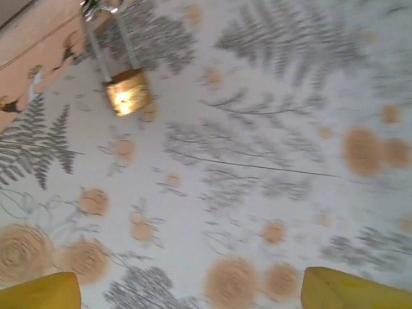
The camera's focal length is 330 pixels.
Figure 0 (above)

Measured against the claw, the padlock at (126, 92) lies left.
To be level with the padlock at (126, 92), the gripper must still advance six inches.
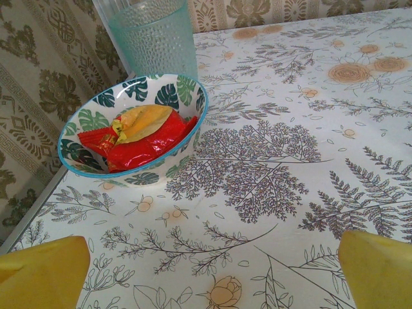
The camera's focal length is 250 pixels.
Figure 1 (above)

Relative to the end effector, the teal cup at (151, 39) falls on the left.
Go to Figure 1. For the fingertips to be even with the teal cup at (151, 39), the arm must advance seven inches.
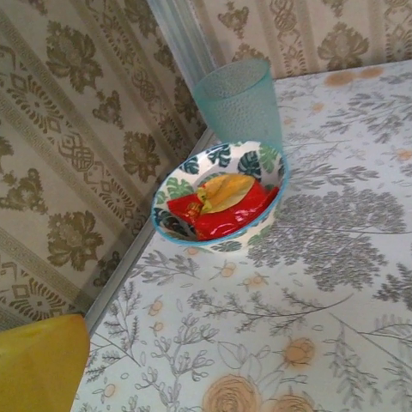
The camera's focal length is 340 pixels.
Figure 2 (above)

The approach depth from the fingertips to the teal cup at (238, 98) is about nine inches.
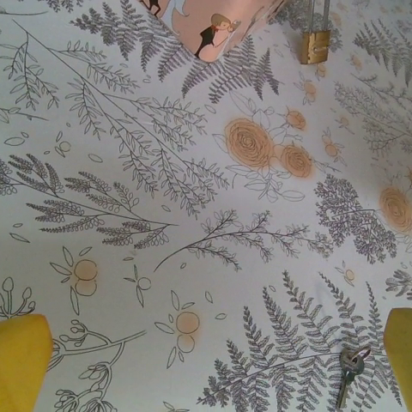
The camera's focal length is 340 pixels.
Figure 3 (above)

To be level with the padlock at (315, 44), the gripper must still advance ten inches.
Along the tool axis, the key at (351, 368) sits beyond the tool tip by three inches.
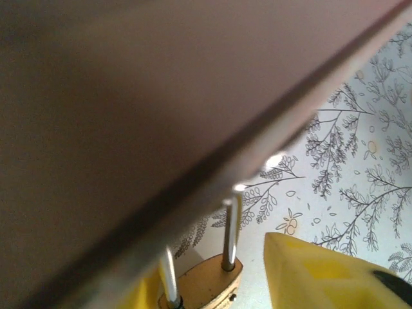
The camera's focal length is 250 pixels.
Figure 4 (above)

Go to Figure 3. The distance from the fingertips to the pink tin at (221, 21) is eight inches.
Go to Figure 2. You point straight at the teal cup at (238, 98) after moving zero inches to the left and one inch up.
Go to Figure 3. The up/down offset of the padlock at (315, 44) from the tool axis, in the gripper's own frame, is three inches up.
